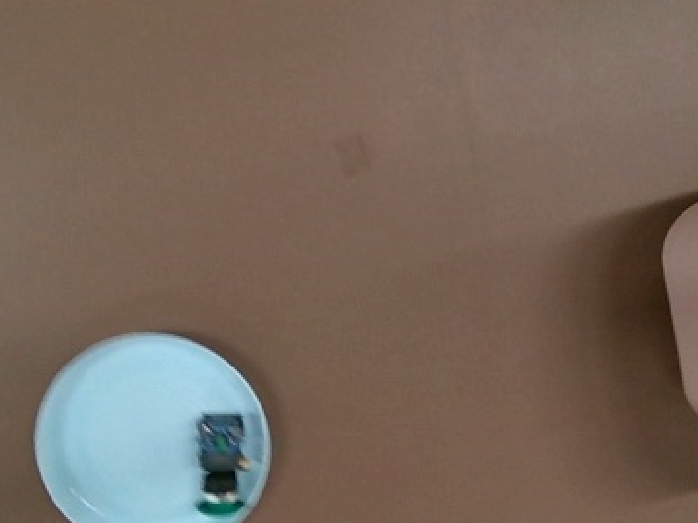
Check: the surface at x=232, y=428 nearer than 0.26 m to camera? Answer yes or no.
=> no
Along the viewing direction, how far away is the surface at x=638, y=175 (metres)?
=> 0.620 m from the camera.
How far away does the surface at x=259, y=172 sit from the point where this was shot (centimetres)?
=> It's 59.8 cm away.
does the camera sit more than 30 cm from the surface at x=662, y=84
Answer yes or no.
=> yes
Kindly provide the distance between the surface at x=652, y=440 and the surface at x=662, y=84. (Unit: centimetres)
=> approx 29.7 cm
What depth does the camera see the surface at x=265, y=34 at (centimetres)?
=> It's roughly 58.9 cm from the lens.
